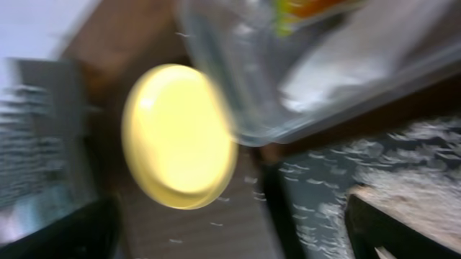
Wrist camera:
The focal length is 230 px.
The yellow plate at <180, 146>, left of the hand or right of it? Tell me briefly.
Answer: Going by the photo, left.
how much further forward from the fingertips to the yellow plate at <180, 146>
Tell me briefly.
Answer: That'd be 21.1 cm.
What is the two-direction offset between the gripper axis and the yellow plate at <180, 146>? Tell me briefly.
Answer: Move 6.8 cm to the left and 8.6 cm down.
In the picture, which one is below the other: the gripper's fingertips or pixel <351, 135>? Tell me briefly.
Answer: The gripper's fingertips appear below pixel <351, 135> in the picture.
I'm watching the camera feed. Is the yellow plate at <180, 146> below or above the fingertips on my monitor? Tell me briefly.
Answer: In the picture, the yellow plate at <180, 146> is above the fingertips.
